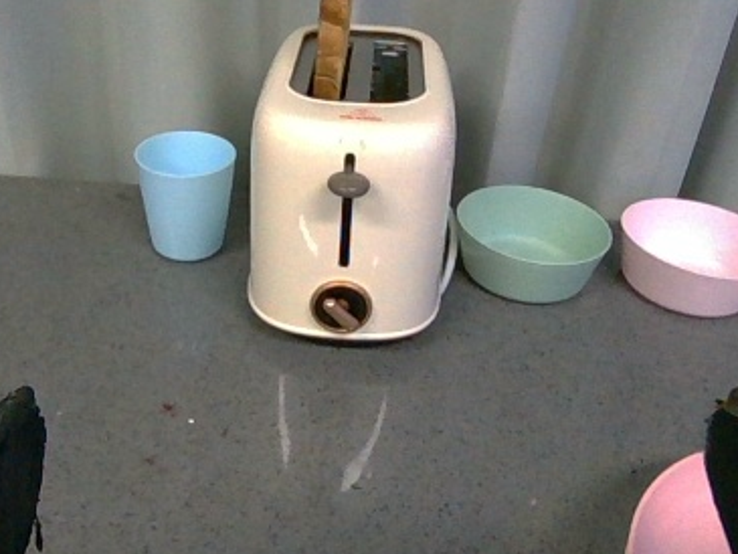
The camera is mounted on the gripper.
Let me know the depth of the surface at (660, 53).
A: 64.4 centimeters B: 120.1 centimeters
A: 64.4 centimeters
Give me the depth of the surface at (664, 247).
A: 48.7 centimeters B: 139.7 centimeters C: 69.2 centimeters D: 98.3 centimeters
C: 69.2 centimeters
For the surface at (67, 453) and the surface at (23, 348), whose distance to the camera is larger?
A: the surface at (67, 453) B: the surface at (23, 348)
B: the surface at (23, 348)
So how far away from us is the surface at (164, 352) in this picture?
A: 28.8 centimeters B: 53.9 centimeters
B: 53.9 centimeters
Quick one: the surface at (599, 15) or the surface at (336, 185), which is farther out from the camera?
A: the surface at (336, 185) B: the surface at (599, 15)
B: the surface at (599, 15)
Straight-line distance, the surface at (67, 453) to the surface at (660, 53)?
A: 52.2 centimeters B: 21.0 centimeters C: 82.2 centimeters D: 33.1 centimeters
A: 52.2 centimeters
I'd like to know the distance between the surface at (23, 348) and the surface at (599, 15).
A: 108.6 centimeters B: 490.0 centimeters C: 230.7 centimeters D: 51.1 centimeters
D: 51.1 centimeters
